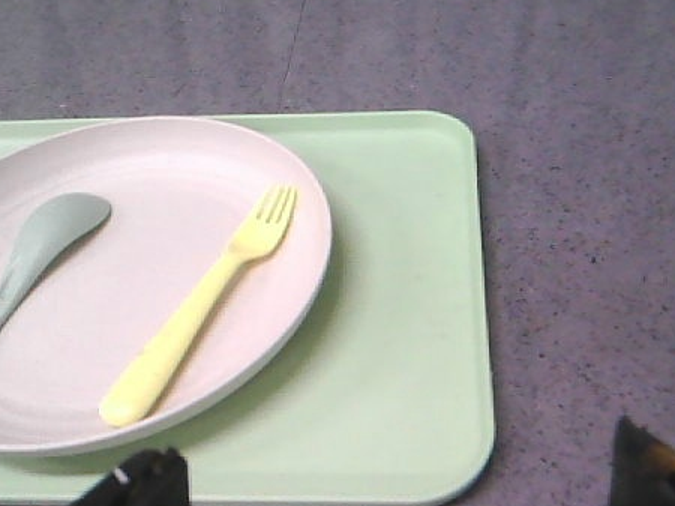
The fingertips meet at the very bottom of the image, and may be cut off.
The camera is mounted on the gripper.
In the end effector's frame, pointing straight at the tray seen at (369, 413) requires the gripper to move down.
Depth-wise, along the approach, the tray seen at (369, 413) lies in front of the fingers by 7.4 inches.
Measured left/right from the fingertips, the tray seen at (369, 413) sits 0.3 inches left.
